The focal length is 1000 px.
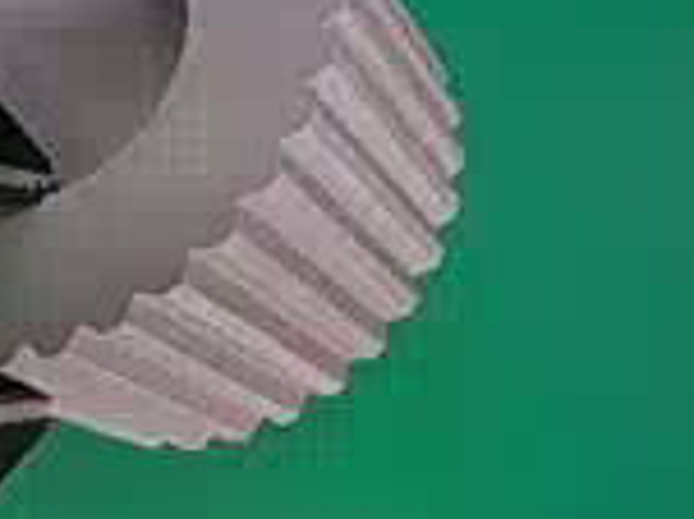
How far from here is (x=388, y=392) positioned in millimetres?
415

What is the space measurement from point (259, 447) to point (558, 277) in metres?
0.179

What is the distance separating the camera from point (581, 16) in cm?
45.9

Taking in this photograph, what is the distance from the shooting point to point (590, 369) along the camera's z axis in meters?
0.504

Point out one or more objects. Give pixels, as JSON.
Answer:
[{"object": "gear", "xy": [255, 80]}]

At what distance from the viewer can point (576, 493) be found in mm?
512

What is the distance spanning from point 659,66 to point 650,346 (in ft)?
0.500

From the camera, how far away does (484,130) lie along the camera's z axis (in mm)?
429

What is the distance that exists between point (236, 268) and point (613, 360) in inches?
16.32

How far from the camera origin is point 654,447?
554 mm

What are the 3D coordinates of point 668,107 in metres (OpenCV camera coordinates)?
(0.170, -0.080, 0.512)

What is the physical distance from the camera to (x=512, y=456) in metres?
0.474

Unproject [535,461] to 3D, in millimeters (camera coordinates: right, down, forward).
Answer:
(95, 101, 487)

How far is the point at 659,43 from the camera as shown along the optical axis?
49.9 centimetres

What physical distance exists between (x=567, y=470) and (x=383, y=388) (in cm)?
14.7
